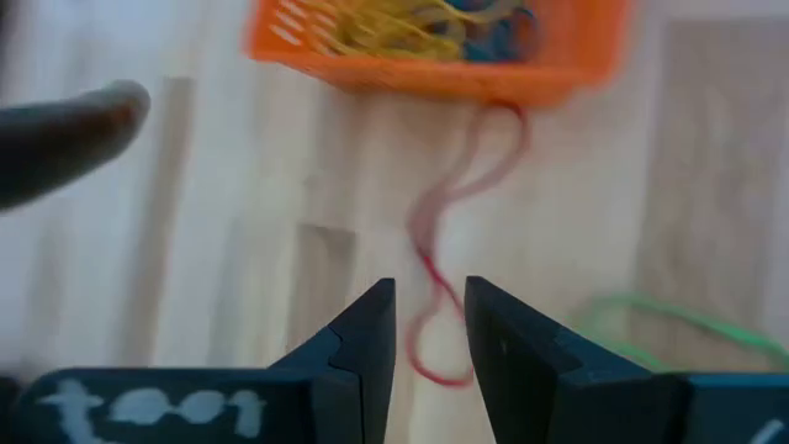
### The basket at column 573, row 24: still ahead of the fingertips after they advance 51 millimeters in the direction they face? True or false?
true

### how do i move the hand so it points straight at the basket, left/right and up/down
73 millimeters to the right, 81 millimeters up

